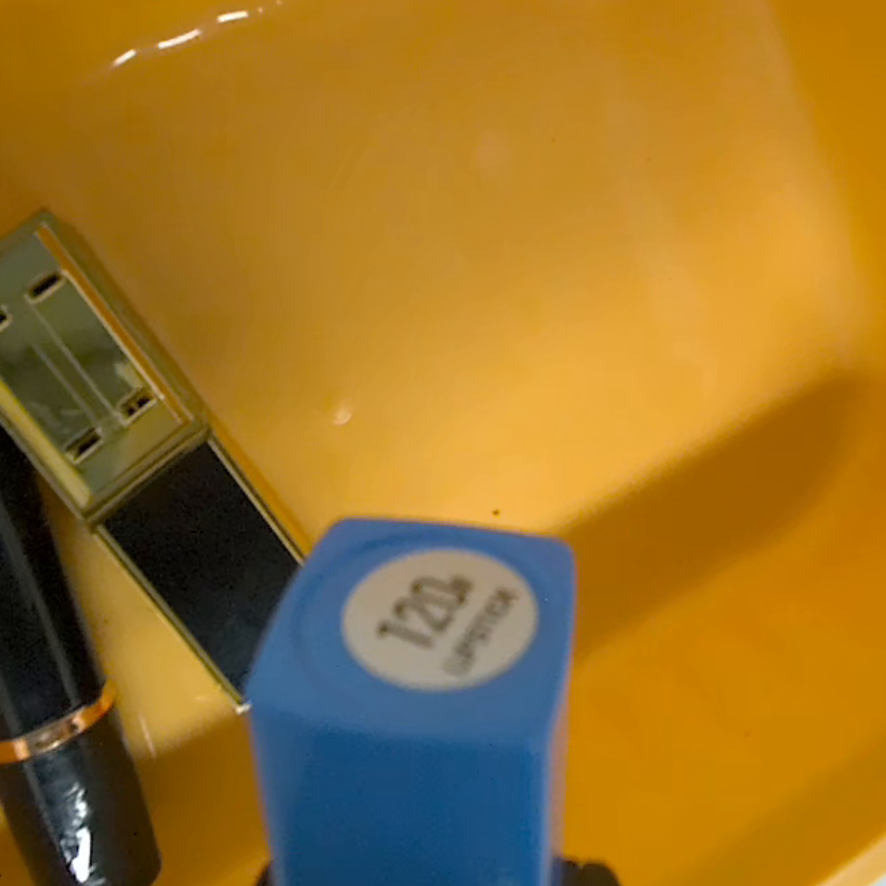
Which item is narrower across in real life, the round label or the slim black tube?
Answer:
The round label
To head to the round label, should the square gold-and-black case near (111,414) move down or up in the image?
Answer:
Down
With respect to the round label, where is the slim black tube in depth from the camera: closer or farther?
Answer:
Farther
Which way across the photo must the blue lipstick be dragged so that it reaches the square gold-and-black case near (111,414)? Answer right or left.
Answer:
Left
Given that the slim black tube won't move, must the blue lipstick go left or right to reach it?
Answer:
Left
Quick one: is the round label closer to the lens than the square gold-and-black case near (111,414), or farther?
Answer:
Closer
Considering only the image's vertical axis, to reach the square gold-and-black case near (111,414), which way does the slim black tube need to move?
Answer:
Up
